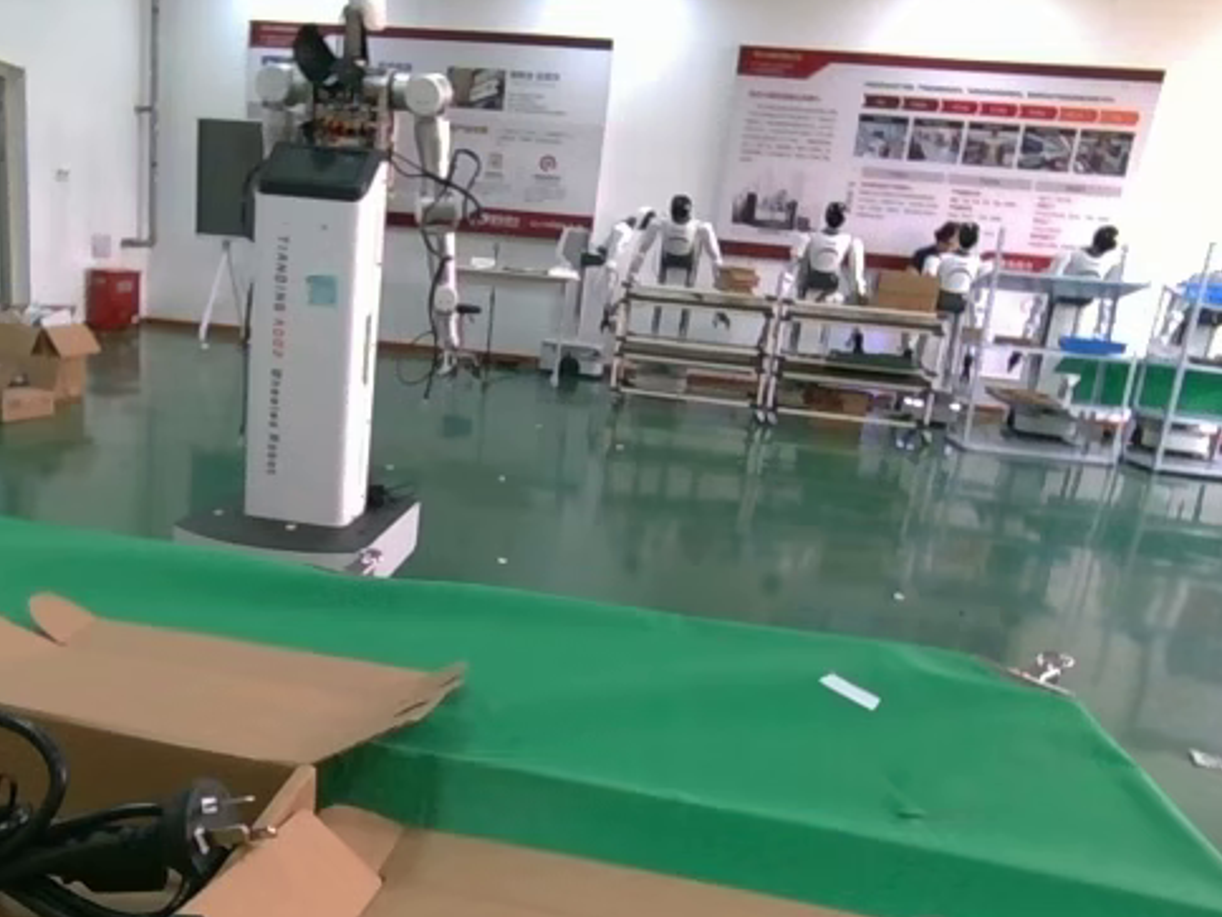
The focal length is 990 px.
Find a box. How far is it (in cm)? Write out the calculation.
Location: (897, 291)
Edges: (874, 286), (937, 295)
Size in the image = √((937 − 874)² + (295 − 286)²) = 64 px
Physical size ≈ 34.0 cm
Distance = focal length × physical size ÷ size in the image = 990 × 34.0 ÷ 64 = 525.9 cm
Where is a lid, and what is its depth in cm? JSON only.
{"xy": [203, 690], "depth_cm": 55.5}
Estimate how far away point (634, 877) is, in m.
0.458
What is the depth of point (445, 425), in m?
5.181
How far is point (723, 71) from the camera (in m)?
6.075
